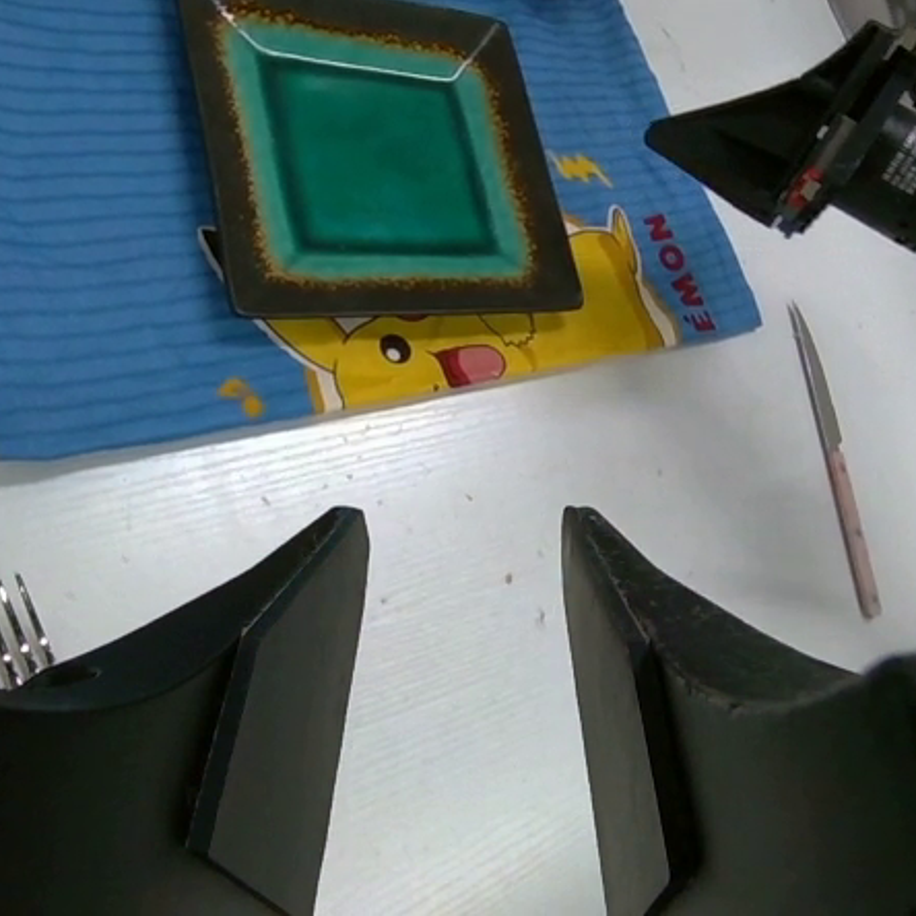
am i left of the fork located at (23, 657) no
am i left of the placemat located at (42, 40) no
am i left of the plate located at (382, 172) no
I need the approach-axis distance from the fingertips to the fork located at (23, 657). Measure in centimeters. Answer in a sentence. Ignoring sideways offset, the fork located at (23, 657) is ahead of the fingertips along the gripper's axis by 4.5 cm.
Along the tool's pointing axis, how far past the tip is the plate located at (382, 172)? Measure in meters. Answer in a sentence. The along-axis distance from the fingertips to the plate located at (382, 172) works out to 0.316 m.
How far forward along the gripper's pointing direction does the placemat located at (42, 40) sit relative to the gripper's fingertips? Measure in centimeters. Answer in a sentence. Ignoring sideways offset, the placemat located at (42, 40) is ahead of the fingertips along the gripper's axis by 30.6 cm.
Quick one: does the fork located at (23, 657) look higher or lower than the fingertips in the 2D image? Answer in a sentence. In the 2D image, the fork located at (23, 657) appears lower than the fingertips.
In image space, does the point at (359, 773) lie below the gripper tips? Yes.
